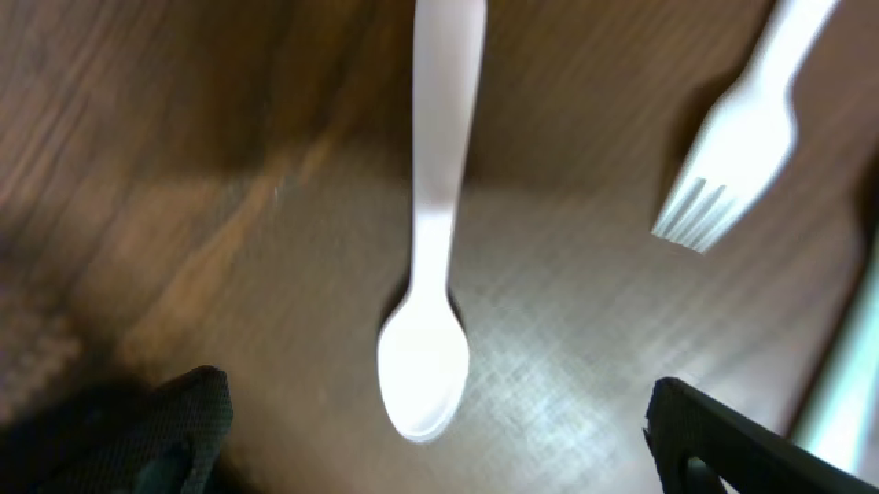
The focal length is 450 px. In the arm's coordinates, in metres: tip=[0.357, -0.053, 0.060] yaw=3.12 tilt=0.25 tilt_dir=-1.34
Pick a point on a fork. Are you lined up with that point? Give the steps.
Fork: at (746, 137)
Going straight down, the gripper lands at: (448, 303)
Gap right in the image: about 0.092 m
Gap up in the image: about 0.059 m
Image right, in the arm's axes = (cos(yaw), sin(yaw)) = (cos(3.12), sin(3.12)) = (-1.000, 0.022)
Image up, in the arm's axes = (-sin(yaw), cos(yaw)) = (-0.022, -1.000)
Move = gap right * image right + gap up * image up = 0.092 * (-1.000, 0.022) + 0.059 * (-0.022, -1.000) = (-0.093, -0.057) m
New position = tip + move = (0.357, -0.053) + (-0.093, -0.057) = (0.264, -0.110) m
Distance to move = sqrt((-0.093)^2 + (-0.057)^2) = 0.109 m
Lined up (within 0.02 m)? 0.109 >= 0.02, so no
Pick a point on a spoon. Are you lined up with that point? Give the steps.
Spoon: at (422, 340)
Going straight down, the gripper lands at: (448, 303)
Gap right in the image: about -0.010 m
Gap up in the image: about -0.015 m
Image right, in the arm's axes = (cos(yaw), sin(yaw)) = (cos(3.12), sin(3.12)) = (-1.000, 0.022)
Image up, in the arm's axes = (-sin(yaw), cos(yaw)) = (-0.022, -1.000)
Move = gap right * image right + gap up * image up = -0.010 * (-1.000, 0.022) + (-0.015) * (-0.022, -1.000) = (0.010, 0.015) m
New position = tip + move = (0.357, -0.053) + (0.010, 0.015) = (0.367, -0.038) m
Distance to move = sqrt(0.010^2 + 0.015^2) = 0.018 m
Lined up (within 0.02 m)? 0.018 < 0.02, so yes
